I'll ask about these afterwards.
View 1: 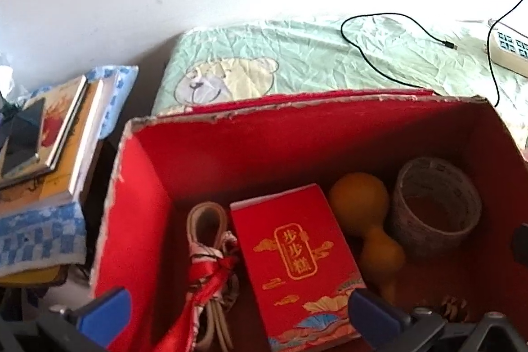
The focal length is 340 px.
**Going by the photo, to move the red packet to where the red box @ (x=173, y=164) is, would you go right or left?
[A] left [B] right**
A

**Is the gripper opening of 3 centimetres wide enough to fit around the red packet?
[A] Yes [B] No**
B

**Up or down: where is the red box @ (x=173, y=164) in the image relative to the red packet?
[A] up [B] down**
A

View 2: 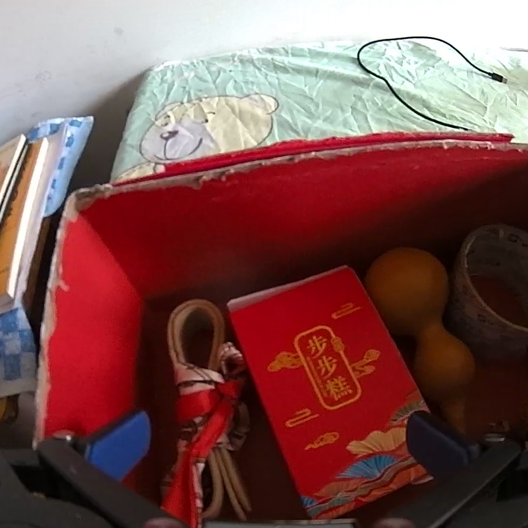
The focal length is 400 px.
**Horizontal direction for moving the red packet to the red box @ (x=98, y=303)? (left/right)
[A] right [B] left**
B

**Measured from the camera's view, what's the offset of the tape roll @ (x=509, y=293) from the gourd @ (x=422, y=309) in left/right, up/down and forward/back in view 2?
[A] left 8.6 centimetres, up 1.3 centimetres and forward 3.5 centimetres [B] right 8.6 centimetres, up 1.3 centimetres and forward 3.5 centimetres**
B

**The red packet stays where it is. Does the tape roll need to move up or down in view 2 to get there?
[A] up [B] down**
B

